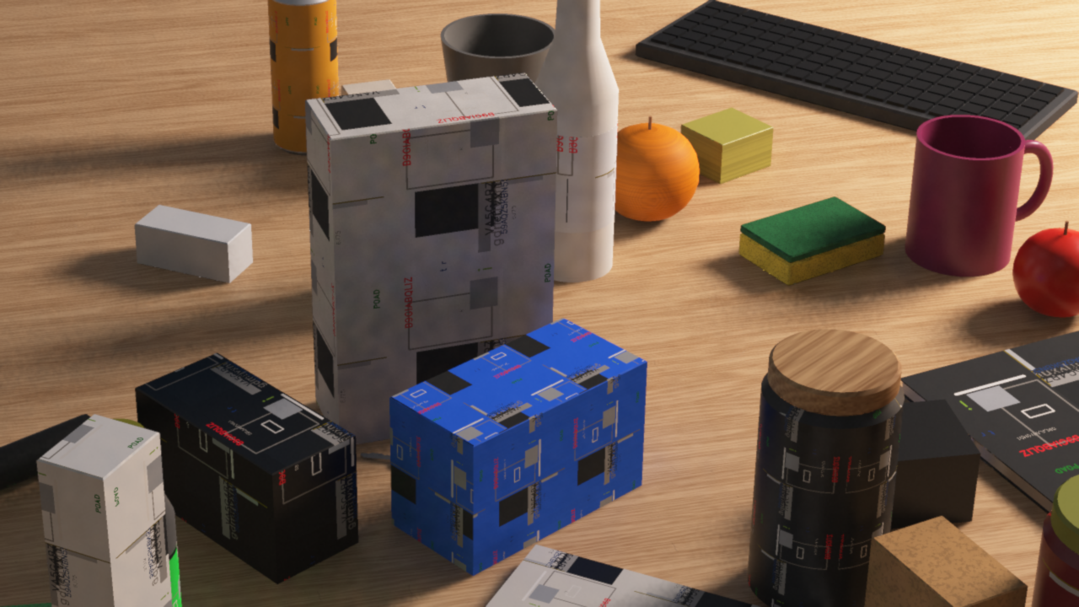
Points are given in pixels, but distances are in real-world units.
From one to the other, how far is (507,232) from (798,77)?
0.59 m

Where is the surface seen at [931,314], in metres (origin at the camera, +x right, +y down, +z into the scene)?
(0.277, 0.008, 1.642)

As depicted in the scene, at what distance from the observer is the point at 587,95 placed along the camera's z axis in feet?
5.28

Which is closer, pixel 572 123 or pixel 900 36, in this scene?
pixel 572 123

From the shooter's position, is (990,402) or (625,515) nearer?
(625,515)

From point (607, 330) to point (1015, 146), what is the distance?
13.28 inches

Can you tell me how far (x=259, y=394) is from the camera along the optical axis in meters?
1.39

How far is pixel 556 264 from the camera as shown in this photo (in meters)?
1.67

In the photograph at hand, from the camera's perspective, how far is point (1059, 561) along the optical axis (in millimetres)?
1218

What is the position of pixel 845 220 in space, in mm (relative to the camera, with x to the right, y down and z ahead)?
(225, -61, 1713)

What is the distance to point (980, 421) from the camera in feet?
4.91

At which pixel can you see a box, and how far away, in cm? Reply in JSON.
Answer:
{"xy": [253, 466], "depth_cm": 132.2}

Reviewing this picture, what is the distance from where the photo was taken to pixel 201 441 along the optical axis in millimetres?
1355

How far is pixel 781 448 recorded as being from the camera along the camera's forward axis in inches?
50.21

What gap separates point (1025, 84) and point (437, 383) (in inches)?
30.93

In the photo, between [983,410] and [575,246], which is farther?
[575,246]

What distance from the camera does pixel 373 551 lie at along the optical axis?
137.8cm

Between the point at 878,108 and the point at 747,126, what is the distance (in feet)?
0.48
